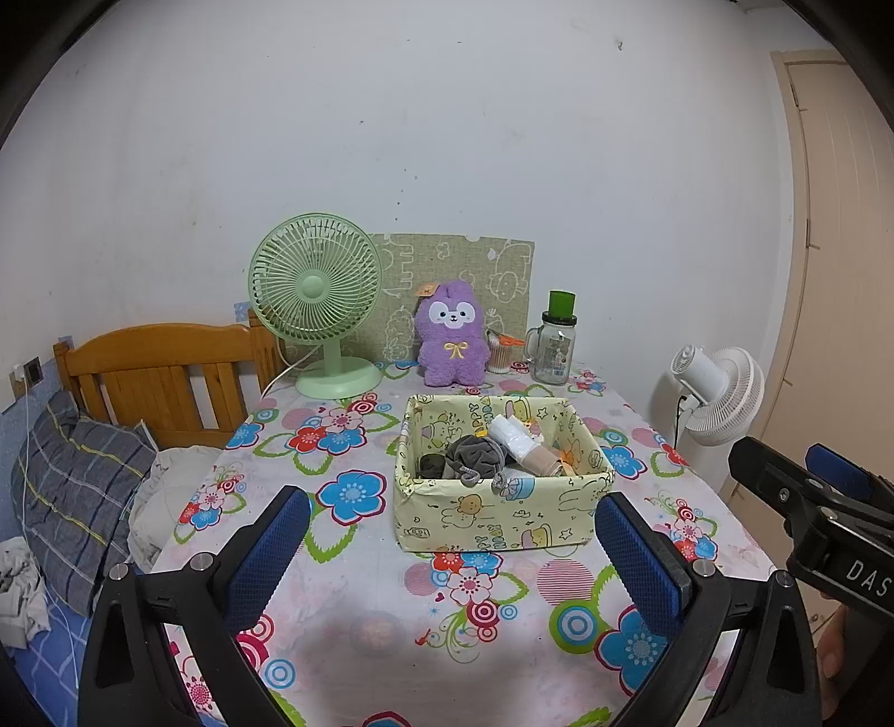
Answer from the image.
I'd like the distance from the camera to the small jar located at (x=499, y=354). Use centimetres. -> Around 70.8 cm
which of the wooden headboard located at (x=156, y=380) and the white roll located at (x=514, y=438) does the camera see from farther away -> The wooden headboard
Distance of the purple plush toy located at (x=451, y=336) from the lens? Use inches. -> Around 25.2 in
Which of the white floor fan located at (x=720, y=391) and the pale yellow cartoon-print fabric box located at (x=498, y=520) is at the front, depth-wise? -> The pale yellow cartoon-print fabric box
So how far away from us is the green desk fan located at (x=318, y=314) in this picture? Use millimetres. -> Around 491 mm
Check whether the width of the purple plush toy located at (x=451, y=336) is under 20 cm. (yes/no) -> Yes
